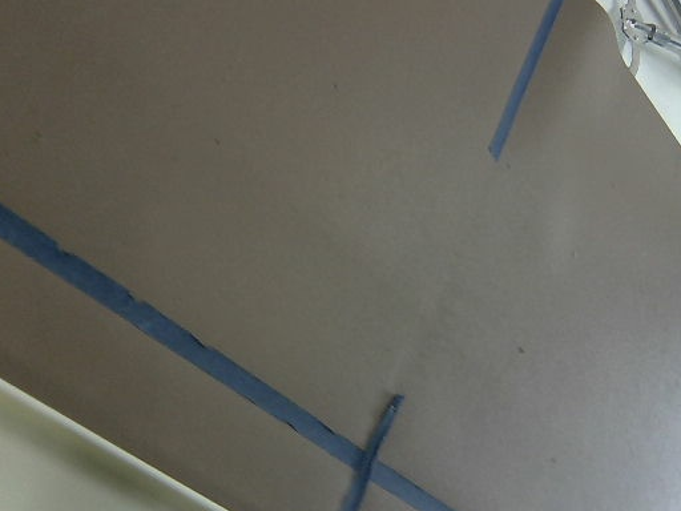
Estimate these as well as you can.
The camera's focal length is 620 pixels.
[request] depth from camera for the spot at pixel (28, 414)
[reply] Close to 21.4 centimetres.
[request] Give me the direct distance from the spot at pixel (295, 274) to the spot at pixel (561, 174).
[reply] About 23.7 centimetres apart.
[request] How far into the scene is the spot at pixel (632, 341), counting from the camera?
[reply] That's 45.6 centimetres.
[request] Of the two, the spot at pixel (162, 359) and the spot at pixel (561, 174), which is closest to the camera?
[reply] The spot at pixel (162, 359) is nearer the lens.
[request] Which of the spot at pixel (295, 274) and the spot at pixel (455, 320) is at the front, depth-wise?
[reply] The spot at pixel (295, 274) is closest.
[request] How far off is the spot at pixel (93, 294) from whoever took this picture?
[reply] The depth is 23.7 centimetres.
